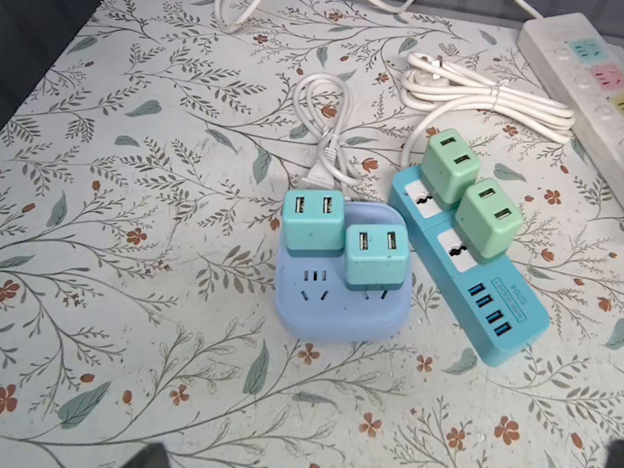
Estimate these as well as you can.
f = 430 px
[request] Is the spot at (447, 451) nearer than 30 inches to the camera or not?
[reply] Yep.
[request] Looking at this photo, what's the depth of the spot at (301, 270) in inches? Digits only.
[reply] 12.5
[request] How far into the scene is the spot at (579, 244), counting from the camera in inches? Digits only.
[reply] 13.6
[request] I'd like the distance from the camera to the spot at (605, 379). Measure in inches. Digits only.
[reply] 11.5
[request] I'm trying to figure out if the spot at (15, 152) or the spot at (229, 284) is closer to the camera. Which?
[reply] spot at (229, 284)
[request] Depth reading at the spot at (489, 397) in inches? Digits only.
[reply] 11.6
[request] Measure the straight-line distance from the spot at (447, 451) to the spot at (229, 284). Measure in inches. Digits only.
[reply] 7.6
